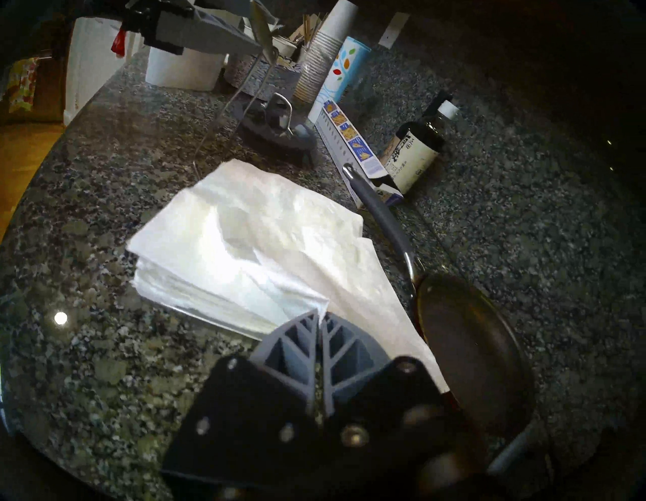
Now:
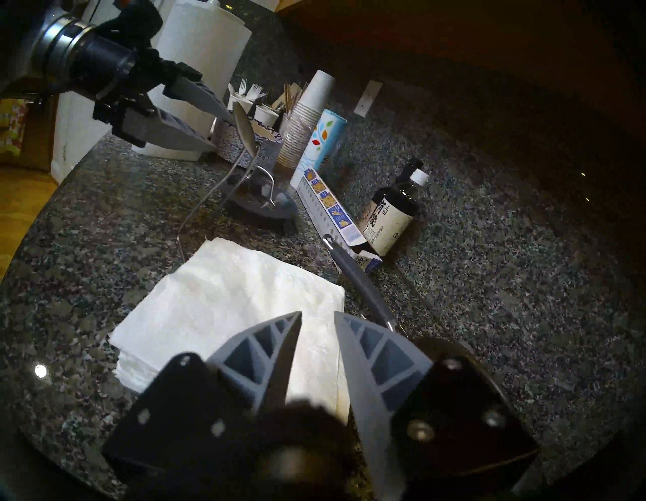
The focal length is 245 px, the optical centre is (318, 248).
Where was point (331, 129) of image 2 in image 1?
[354, 57]
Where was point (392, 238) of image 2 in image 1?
[414, 174]
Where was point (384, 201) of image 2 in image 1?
[408, 134]
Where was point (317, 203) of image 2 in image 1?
[337, 135]
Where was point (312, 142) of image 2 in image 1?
[333, 71]
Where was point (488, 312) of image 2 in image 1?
[507, 256]
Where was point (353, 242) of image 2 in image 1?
[374, 174]
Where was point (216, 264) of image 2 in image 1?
[234, 184]
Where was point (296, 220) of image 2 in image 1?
[314, 155]
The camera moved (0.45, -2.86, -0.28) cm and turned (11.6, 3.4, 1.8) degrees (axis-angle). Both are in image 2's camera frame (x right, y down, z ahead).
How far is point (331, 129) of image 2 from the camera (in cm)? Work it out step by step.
In image 1: (354, 57)
Lens distortion: too large to triangulate
Depth by eye ≈ 57.7 cm
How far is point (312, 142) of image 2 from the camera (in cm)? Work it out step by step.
In image 1: (333, 71)
Lens distortion: too large to triangulate
Depth by eye ≈ 60.4 cm
